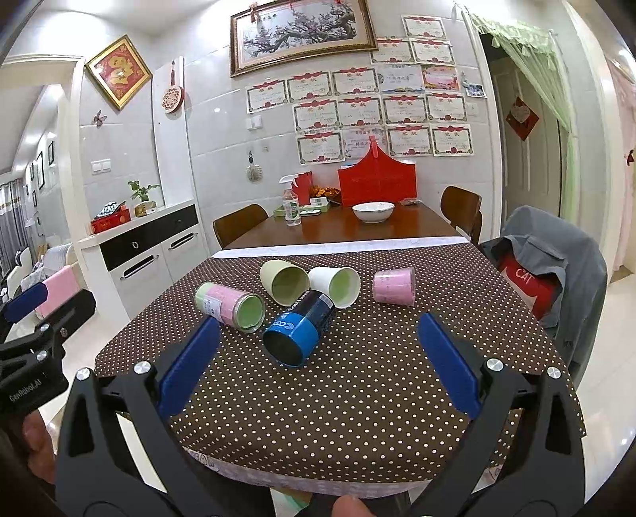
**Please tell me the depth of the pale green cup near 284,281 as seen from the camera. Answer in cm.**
47.3 centimetres.

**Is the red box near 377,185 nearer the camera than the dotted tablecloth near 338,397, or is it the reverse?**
The dotted tablecloth.

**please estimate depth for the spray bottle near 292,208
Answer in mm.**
1046 millimetres.

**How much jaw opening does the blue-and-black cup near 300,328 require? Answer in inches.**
2.5 inches.

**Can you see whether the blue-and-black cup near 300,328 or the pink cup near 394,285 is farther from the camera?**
The pink cup.

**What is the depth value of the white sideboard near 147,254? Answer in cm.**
119.0 centimetres.

